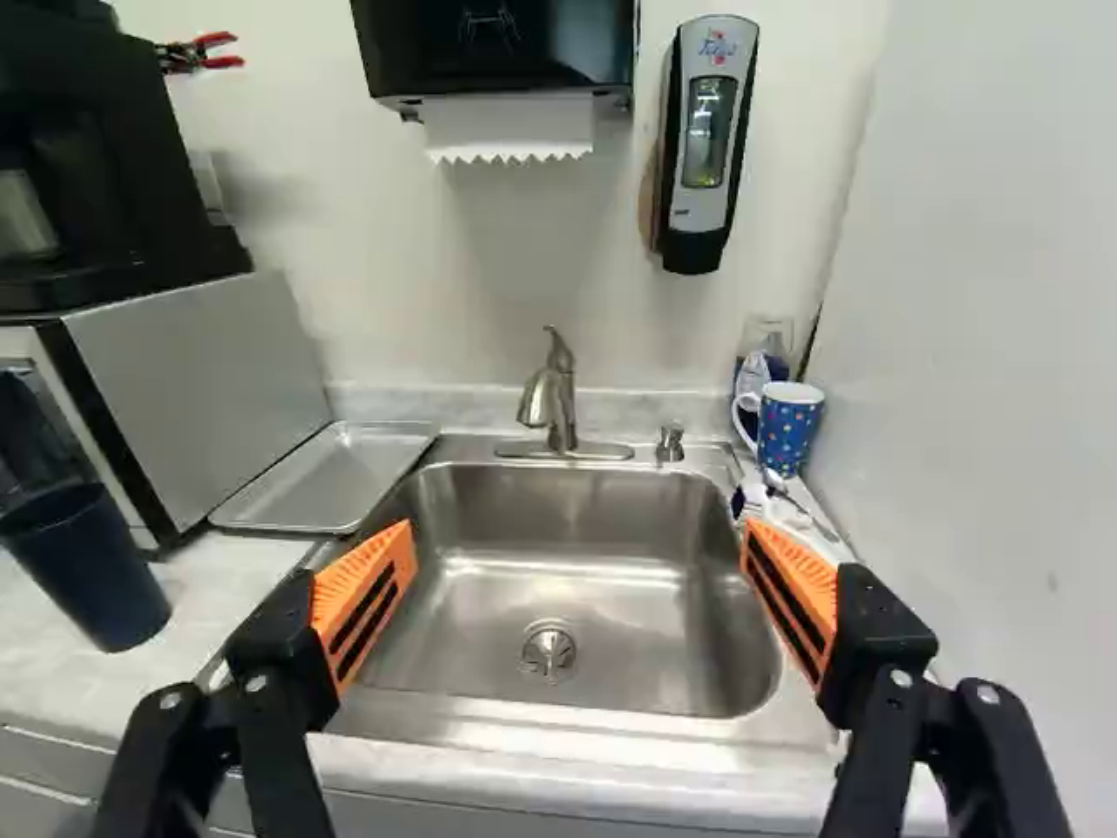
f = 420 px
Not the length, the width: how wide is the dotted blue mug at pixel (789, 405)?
~14.6cm
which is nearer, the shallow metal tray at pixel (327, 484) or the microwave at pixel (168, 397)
the microwave
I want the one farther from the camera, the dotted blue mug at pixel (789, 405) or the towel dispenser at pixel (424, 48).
the dotted blue mug
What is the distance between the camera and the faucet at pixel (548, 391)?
~54.1cm
